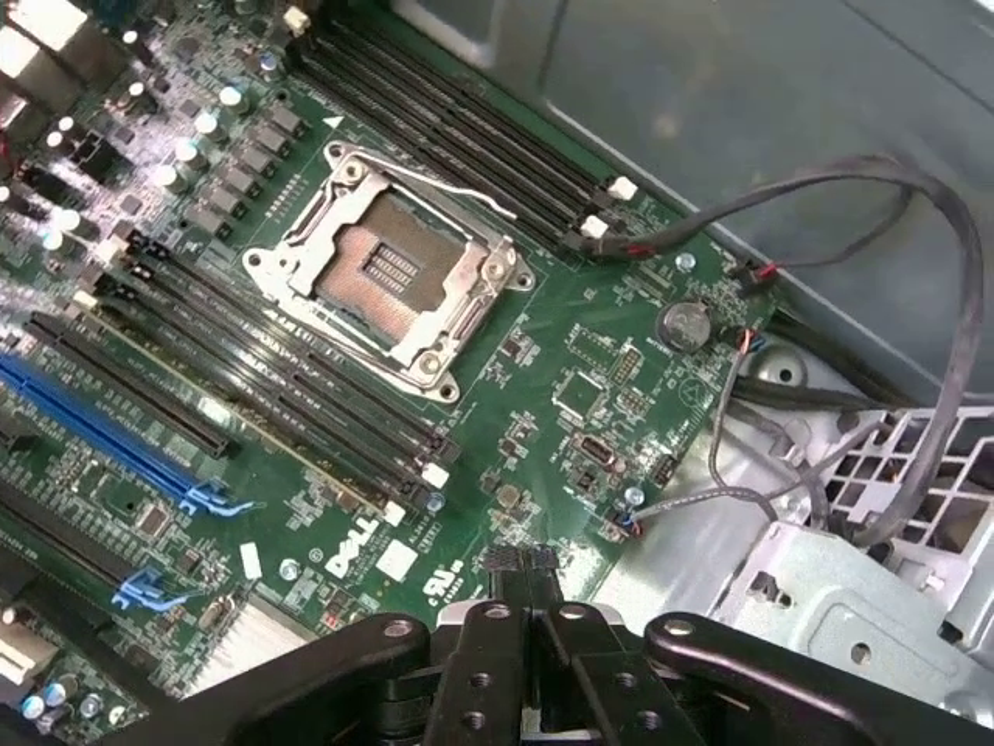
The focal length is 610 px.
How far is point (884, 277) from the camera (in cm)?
22.6
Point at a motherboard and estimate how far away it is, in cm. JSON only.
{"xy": [319, 361], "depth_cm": 24.2}
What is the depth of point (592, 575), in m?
0.249
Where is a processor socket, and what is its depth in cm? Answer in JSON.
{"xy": [392, 271], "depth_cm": 25.0}
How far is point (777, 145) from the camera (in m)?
0.198
